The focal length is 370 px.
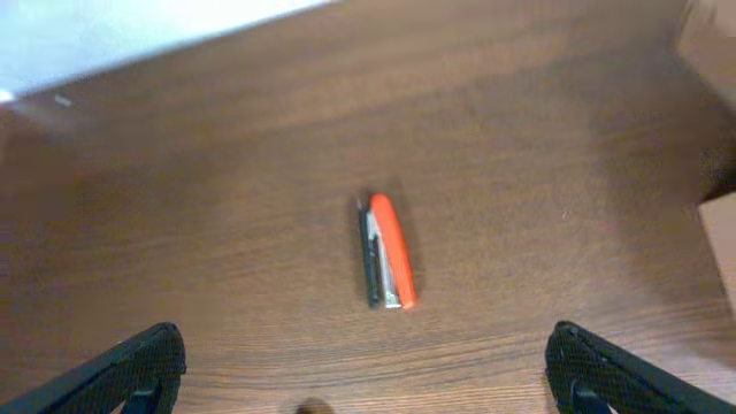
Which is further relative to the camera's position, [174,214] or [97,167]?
[97,167]

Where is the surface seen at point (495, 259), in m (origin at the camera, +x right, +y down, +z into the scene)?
(0.113, 0.045, 0.332)

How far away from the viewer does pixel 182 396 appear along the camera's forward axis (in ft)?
1.218

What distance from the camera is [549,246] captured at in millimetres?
325

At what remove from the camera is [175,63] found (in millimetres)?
473

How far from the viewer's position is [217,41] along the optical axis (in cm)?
46.4

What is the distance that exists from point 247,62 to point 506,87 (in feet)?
0.976

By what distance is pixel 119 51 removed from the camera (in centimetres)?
47.5

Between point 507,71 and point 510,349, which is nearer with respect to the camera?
point 510,349

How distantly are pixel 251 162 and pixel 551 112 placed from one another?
1.022 ft

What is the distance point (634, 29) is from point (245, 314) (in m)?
0.466

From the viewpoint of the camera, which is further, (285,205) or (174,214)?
(174,214)

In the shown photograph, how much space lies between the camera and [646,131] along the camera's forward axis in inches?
12.87

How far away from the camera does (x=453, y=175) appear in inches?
14.10

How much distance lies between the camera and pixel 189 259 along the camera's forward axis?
404 mm

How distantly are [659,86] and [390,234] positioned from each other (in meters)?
0.276

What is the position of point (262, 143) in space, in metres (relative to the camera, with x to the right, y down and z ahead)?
(-0.118, -0.073, 0.416)

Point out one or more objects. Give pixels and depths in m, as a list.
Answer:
- red marker (389, 250): 0.335 m
